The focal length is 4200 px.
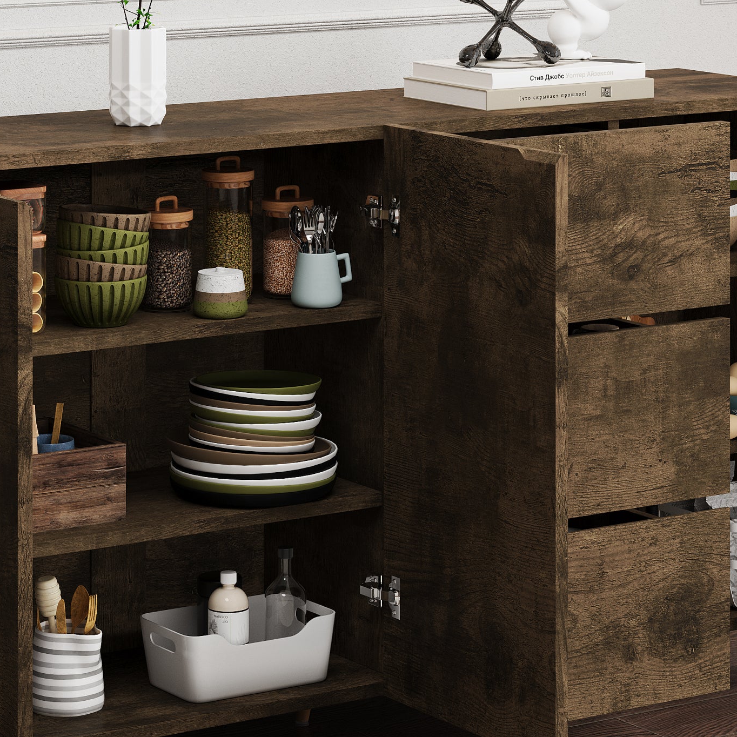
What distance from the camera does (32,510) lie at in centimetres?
511

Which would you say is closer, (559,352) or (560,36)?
(559,352)

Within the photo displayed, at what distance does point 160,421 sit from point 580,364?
940mm

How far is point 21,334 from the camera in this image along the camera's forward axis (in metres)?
4.71

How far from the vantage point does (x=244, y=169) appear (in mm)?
6137

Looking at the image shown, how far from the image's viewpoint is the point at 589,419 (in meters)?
5.62

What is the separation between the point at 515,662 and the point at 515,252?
23.3 inches

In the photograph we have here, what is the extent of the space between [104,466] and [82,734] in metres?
0.36

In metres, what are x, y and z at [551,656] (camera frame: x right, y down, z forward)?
(0.24, 0.38, 5.50)

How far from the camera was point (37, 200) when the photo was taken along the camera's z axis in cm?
551

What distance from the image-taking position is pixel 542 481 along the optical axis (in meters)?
5.43

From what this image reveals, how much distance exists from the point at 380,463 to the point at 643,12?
1461 millimetres

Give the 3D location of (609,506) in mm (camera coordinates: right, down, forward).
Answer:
(326, 186, 5685)

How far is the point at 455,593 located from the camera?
5.82 meters

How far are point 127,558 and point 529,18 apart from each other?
124 cm

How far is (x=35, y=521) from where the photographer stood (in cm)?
559

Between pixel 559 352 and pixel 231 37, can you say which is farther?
pixel 231 37

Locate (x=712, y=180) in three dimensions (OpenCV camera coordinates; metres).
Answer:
(0.48, -0.26, 5.81)

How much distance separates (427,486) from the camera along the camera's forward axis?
5855 millimetres

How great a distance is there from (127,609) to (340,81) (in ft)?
3.09
